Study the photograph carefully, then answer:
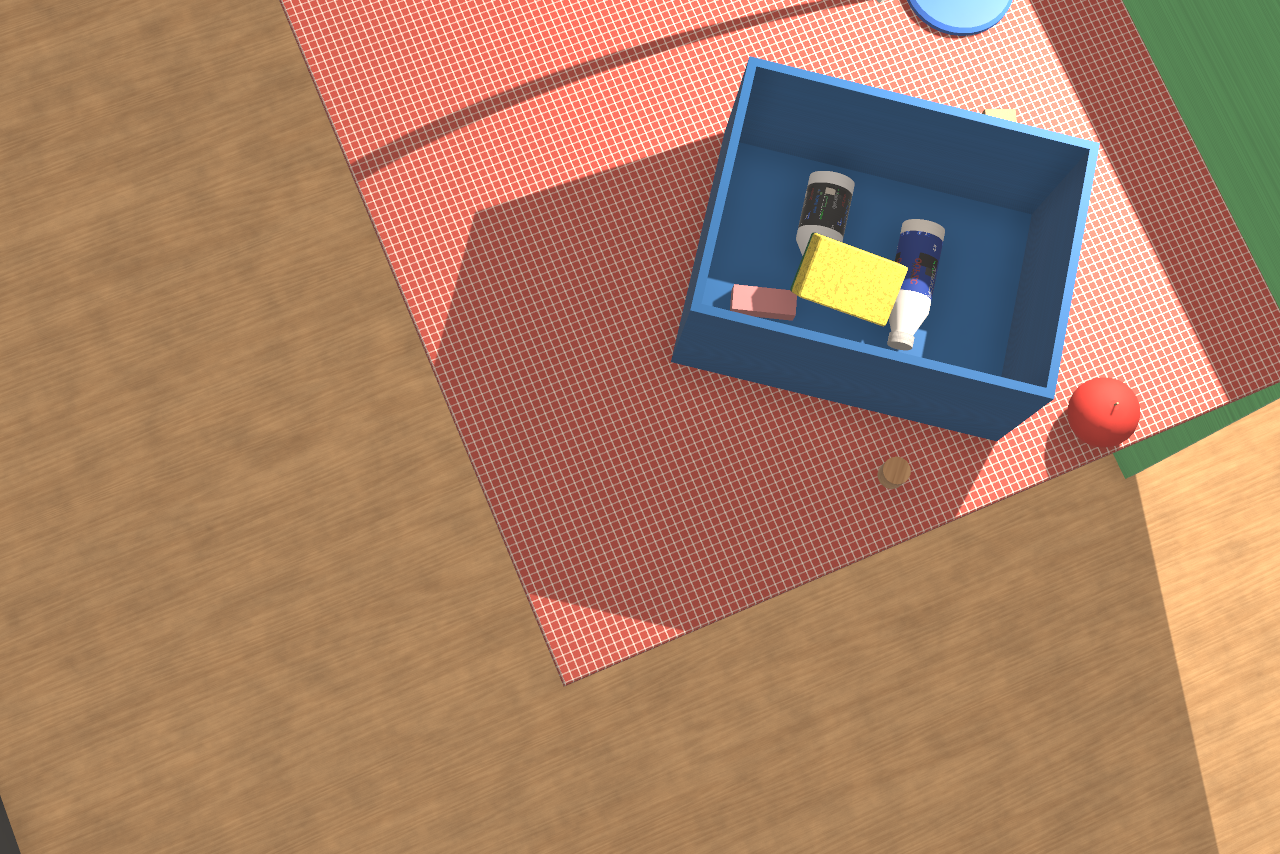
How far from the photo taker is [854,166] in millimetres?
2118

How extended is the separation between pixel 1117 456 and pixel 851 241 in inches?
38.28

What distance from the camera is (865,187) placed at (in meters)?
2.13

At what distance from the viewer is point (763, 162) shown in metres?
2.12

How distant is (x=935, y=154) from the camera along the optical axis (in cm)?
203.1

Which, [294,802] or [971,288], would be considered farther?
[294,802]

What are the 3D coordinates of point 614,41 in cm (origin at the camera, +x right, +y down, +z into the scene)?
(-3.1, -47.5, 214.6)

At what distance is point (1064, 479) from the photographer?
287.4cm

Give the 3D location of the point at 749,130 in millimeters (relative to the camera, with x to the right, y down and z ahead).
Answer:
(131, -355, 2086)

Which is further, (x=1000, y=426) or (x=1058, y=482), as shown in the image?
(x=1058, y=482)

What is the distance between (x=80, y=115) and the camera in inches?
113.29

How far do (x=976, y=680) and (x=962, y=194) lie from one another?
970 millimetres

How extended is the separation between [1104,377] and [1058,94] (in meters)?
0.38

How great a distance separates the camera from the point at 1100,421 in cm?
201.5

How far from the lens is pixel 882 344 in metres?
2.09

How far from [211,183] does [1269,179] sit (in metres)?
1.65

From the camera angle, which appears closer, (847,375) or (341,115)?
(847,375)
